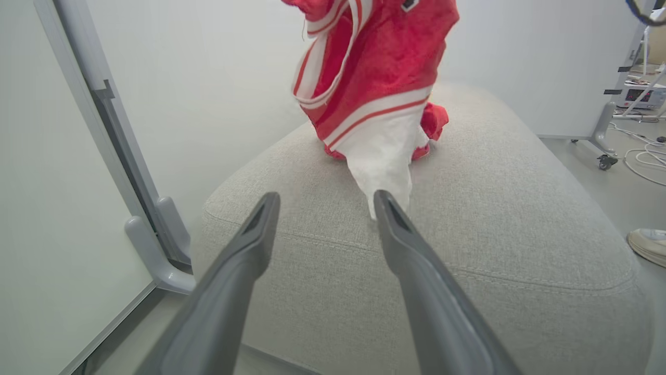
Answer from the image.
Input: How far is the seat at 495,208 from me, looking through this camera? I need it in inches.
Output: Depth: 10.9 in.
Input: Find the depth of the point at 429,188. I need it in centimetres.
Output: 31.3 cm.
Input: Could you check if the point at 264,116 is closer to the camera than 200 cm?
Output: yep
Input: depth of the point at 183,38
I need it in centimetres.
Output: That's 58.7 cm.
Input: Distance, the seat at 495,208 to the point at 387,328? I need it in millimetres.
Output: I'd say 173 mm.
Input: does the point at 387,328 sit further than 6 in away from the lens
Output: yep
